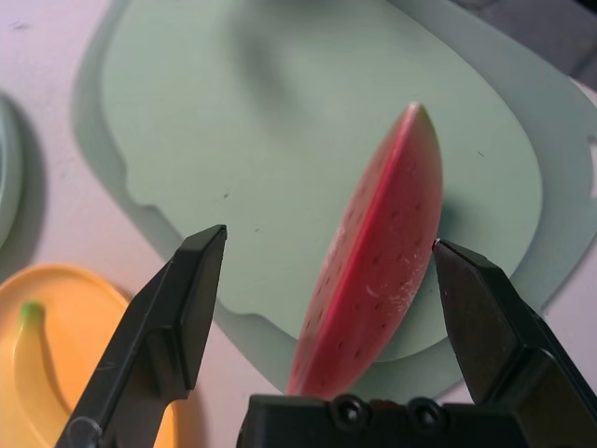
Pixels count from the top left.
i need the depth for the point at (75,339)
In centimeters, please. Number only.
23.5
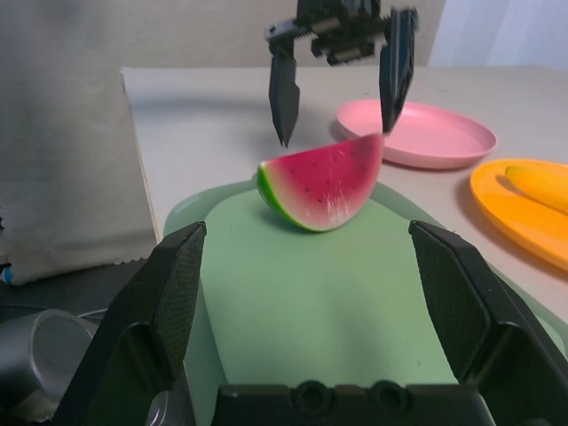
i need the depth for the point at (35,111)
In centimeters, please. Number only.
85.4
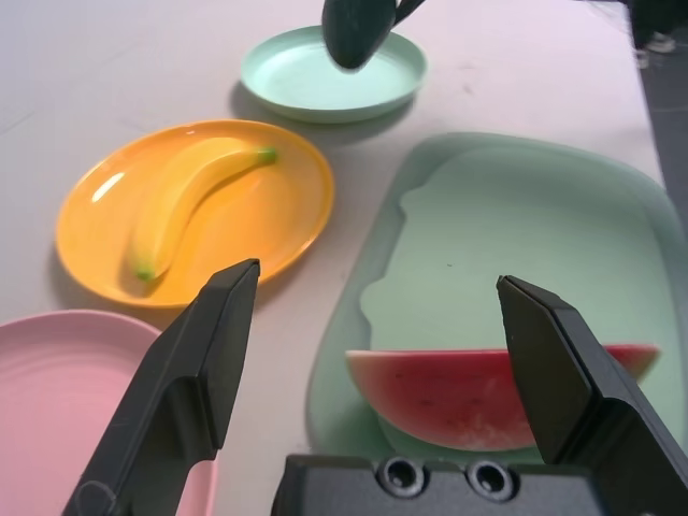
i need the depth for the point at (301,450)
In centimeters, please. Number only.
19.3
